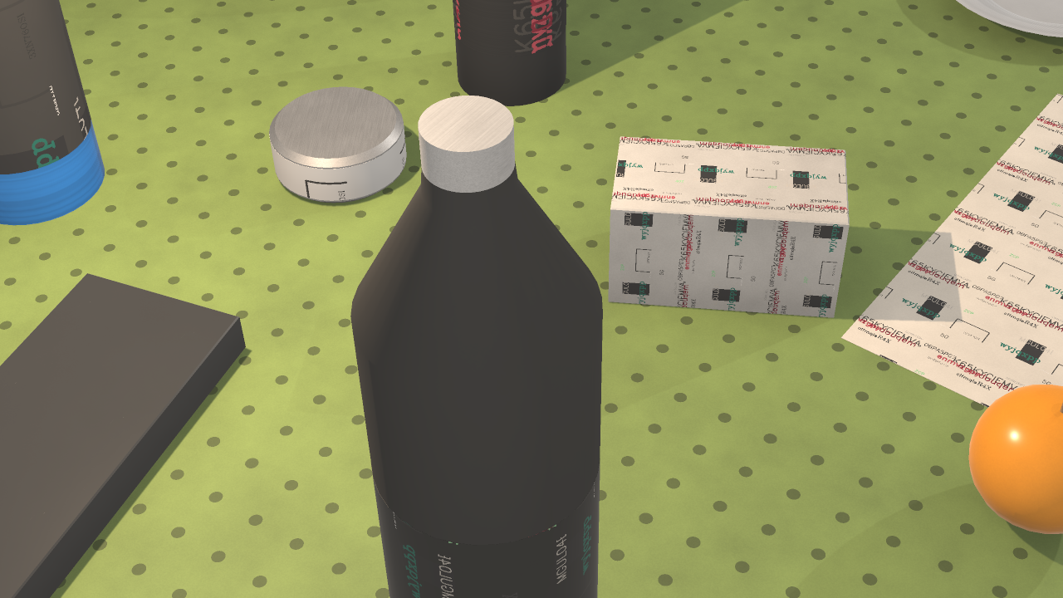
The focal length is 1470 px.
distance camera to the bottle at <481, 378> - 48 cm
distance between the spot at <117, 67> and the box at <728, 226> - 48 cm
the box at <728, 226> camera distance - 81 cm
estimated depth of the can at <338, 144> - 91 cm
the spot at <365, 541> or the spot at <639, 130> farther away - the spot at <639, 130>
the spot at <41, 104> distance from lens - 87 cm
the spot at <75, 387> z distance from camera - 78 cm
